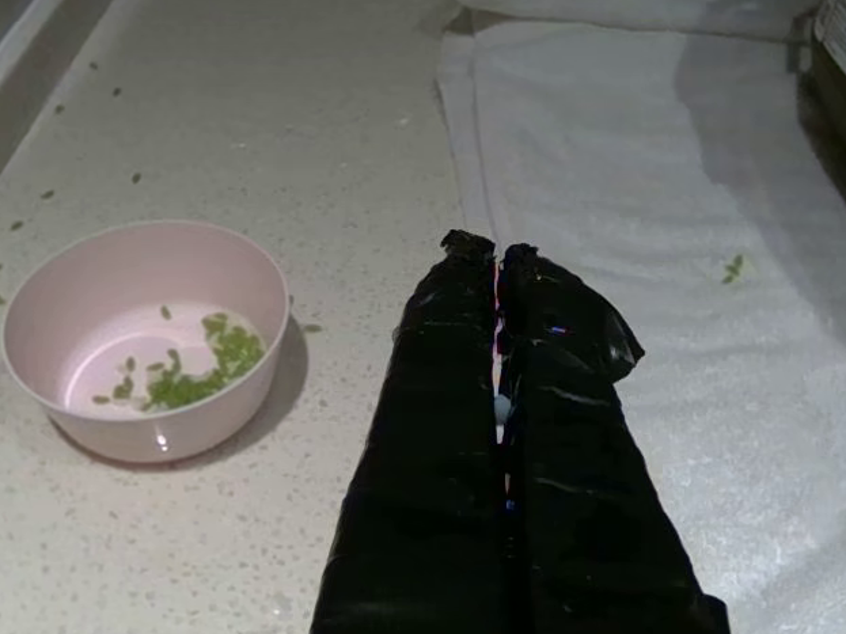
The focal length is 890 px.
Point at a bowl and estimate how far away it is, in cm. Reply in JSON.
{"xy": [121, 304], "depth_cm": 42.1}
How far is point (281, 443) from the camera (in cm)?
38.6
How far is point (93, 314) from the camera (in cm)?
41.3
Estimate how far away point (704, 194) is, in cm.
50.4
